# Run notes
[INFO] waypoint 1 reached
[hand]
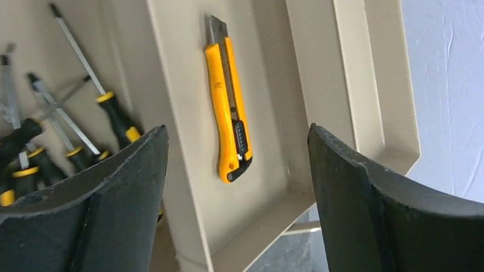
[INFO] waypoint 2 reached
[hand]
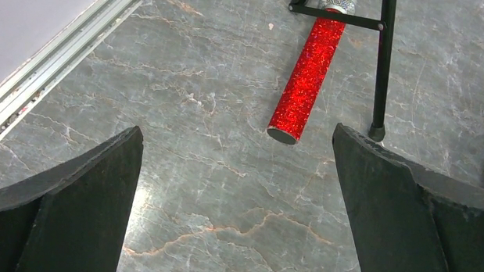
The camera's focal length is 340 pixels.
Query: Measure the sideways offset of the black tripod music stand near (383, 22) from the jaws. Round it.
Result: 6 inches to the right
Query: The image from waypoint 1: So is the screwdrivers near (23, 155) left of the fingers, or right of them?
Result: left
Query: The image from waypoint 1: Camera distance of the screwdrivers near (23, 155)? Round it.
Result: 11 inches
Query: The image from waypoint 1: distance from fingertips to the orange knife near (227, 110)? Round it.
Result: 6 inches
